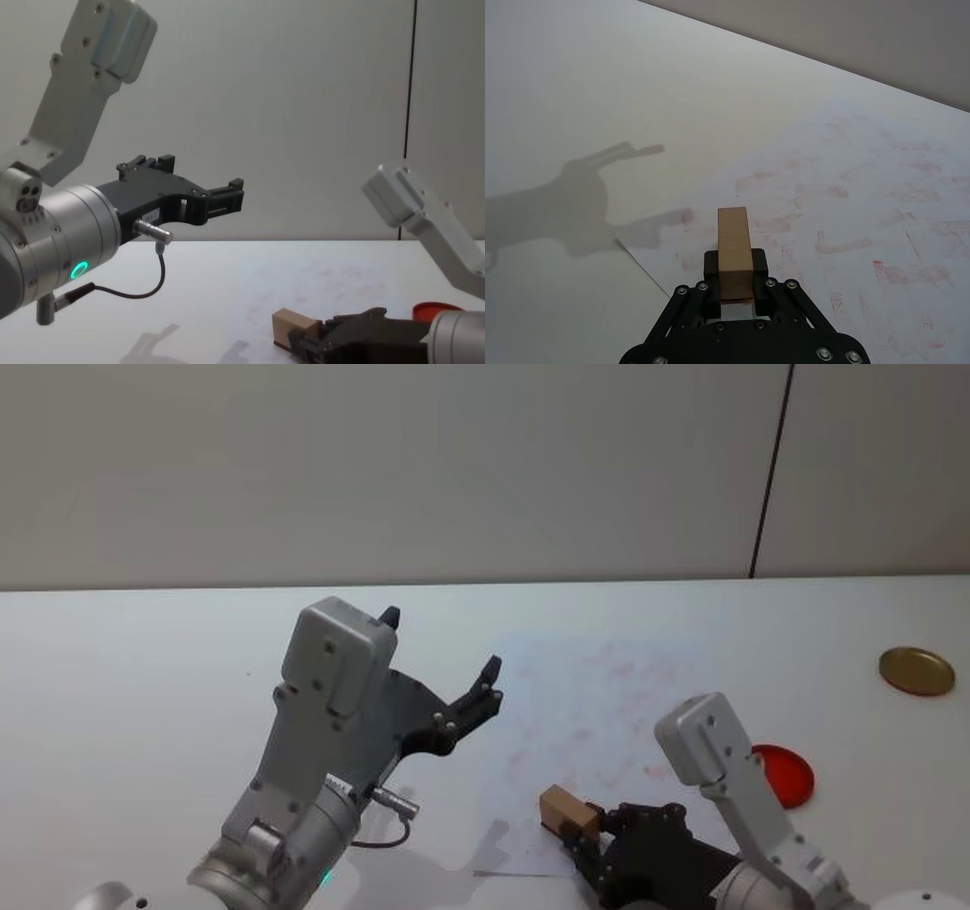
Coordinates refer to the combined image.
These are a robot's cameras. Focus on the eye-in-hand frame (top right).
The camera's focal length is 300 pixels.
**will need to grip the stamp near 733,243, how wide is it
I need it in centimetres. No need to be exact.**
I'd say 2 centimetres.

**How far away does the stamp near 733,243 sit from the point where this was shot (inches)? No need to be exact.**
7 inches, roughly.

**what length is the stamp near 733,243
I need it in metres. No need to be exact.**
0.05 metres, roughly.

